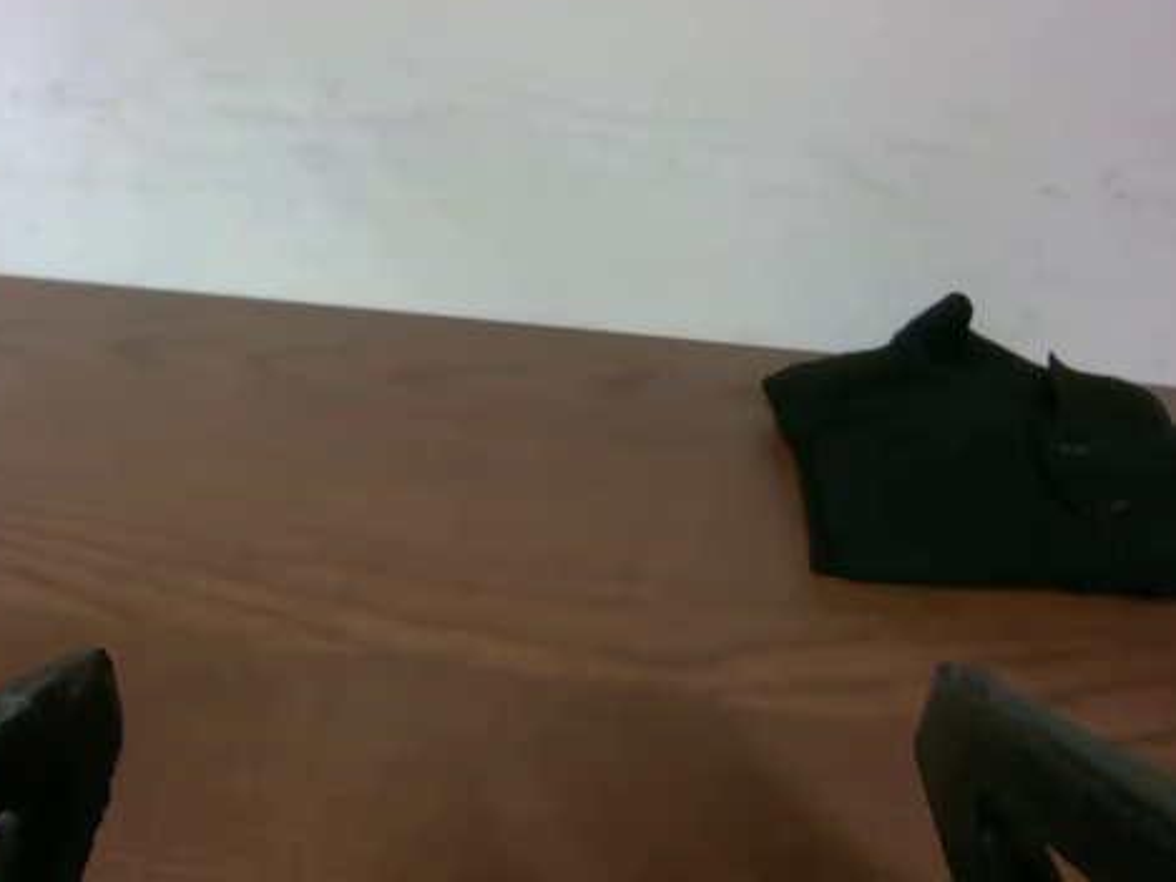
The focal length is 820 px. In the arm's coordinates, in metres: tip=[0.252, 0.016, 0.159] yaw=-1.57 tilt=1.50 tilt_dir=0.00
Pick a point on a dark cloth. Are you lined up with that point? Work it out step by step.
Dark cloth: at (1006, 471)
Where the gripper would land if lowered straight down: below the picture
Gap right in the picture ≈ 0.241 m
Gap up in the picture ≈ 0.281 m
Picture right, in the arm's axes = (cos(yaw), sin(yaw)) = (cos(-1.57), sin(-1.57)) = (0.001, -1.000)
Picture up, in the arm's axes = (-sin(yaw), cos(yaw)) = (1.000, 0.001)
Move = gap right × picture right + gap up × picture up = 0.241 × (0.001, -1.000) + 0.281 × (1.000, 0.001) = (0.281, -0.241) m
New position = tip + move = (0.252, 0.016) + (0.281, -0.241) = (0.533, -0.225) m
Length of the move = √(0.281² + (-0.241)²) = 0.370 m
Lined up (within 0.02 m)? 0.370 ≥ 0.02, so no
